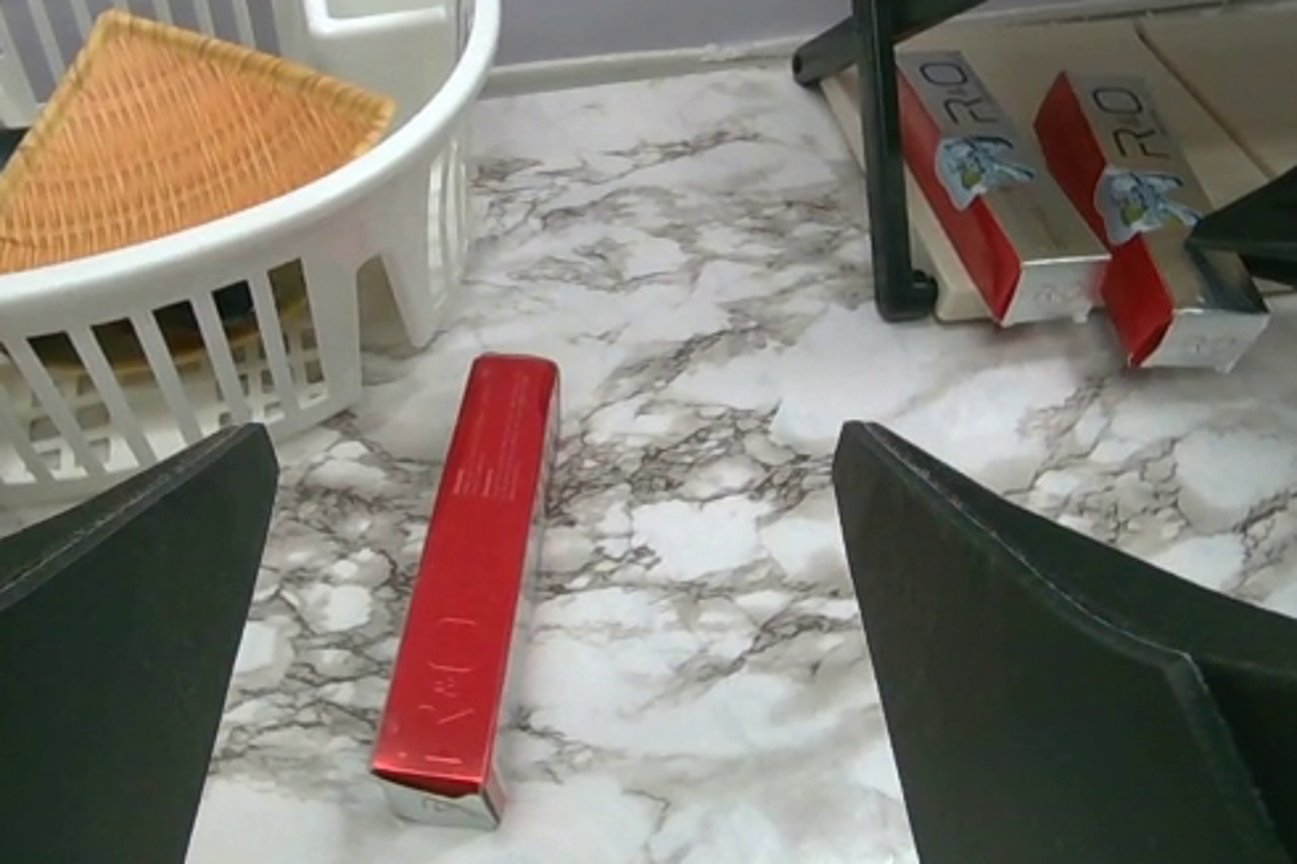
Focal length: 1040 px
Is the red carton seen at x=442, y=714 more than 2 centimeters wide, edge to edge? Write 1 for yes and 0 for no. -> 1
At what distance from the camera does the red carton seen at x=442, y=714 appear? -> Its depth is about 36.2 centimeters.
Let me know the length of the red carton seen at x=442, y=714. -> About 19.1 centimeters.
